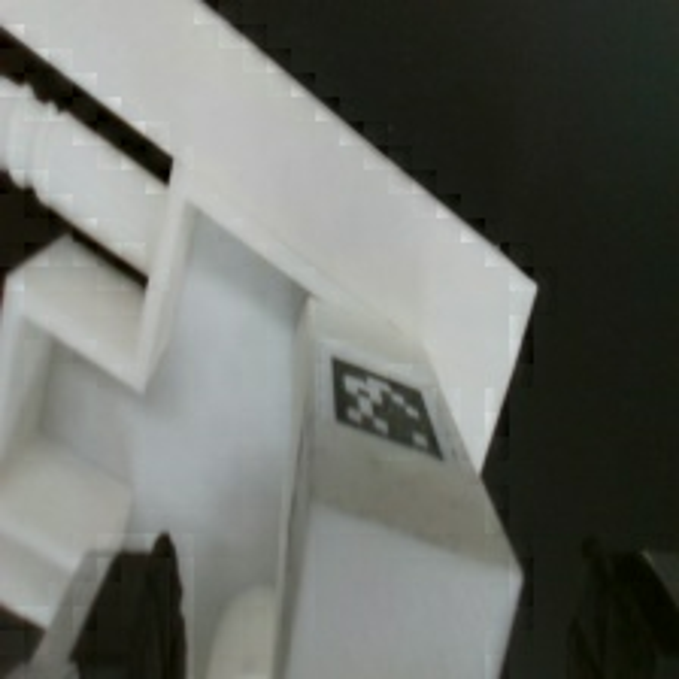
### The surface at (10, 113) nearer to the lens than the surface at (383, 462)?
no

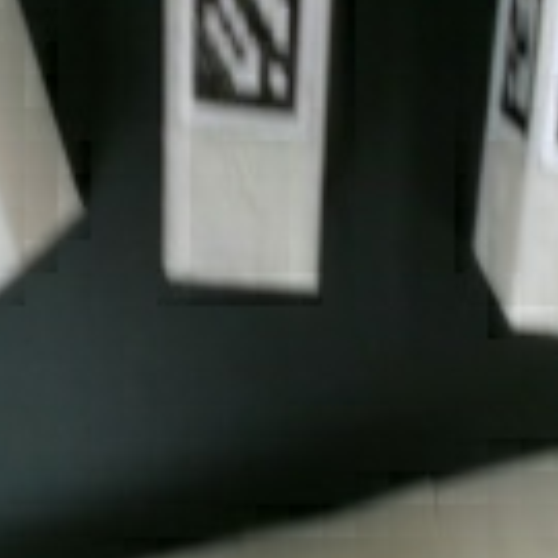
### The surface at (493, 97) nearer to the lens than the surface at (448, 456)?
yes

